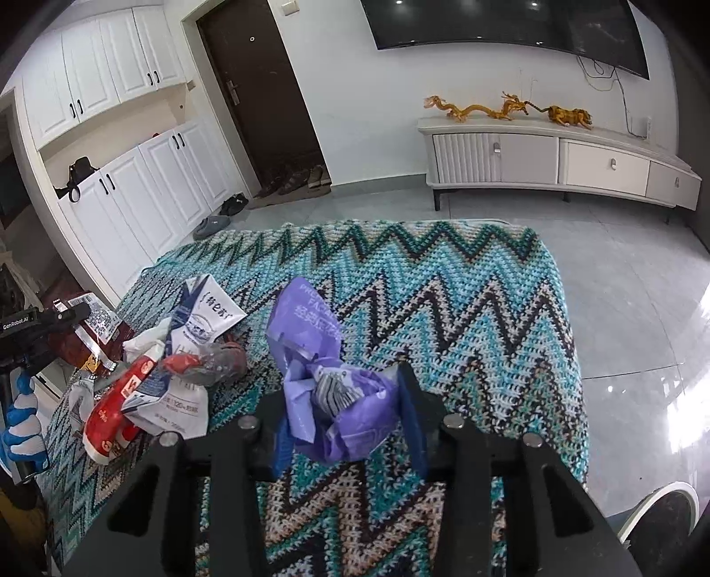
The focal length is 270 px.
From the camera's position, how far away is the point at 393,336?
172 millimetres

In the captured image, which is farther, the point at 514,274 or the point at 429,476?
the point at 514,274

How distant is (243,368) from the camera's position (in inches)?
6.68

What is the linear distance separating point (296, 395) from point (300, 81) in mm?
1596

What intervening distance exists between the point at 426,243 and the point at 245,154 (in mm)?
2459

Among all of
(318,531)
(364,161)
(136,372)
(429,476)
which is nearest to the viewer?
(429,476)

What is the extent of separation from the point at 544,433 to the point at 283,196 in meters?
2.109

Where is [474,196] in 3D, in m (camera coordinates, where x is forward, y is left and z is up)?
(1.210, -0.622, 0.516)

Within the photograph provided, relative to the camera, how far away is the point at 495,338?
0.483ft

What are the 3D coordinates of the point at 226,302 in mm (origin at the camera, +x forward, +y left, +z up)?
(202, 100, -3)

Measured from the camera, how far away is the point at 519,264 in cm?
18.3

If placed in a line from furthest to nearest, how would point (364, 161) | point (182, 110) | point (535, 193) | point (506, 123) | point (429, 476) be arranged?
point (182, 110) → point (364, 161) → point (535, 193) → point (506, 123) → point (429, 476)

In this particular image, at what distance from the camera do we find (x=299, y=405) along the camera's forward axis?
0.315 ft

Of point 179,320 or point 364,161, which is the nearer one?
point 179,320

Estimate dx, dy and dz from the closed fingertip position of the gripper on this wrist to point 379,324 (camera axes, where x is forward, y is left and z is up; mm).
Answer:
(52, -17, 19)

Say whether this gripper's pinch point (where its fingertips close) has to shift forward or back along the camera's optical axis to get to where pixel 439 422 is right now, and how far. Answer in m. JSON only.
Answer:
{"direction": "back", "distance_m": 0.050}

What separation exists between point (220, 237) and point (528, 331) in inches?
15.88

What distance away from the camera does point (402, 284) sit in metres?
0.202

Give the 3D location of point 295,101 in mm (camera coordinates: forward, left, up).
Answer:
(1675, 431, 1530)

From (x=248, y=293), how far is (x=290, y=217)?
4.808 ft

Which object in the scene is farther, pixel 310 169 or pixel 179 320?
pixel 310 169

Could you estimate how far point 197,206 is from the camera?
1.827 m

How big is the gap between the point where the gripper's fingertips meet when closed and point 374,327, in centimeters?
5.7

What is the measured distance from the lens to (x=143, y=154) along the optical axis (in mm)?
1268

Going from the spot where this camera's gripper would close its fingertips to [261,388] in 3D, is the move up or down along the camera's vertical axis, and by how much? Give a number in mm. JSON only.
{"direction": "down", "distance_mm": 24}

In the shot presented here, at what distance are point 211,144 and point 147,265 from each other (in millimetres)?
1172

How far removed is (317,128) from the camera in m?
1.310
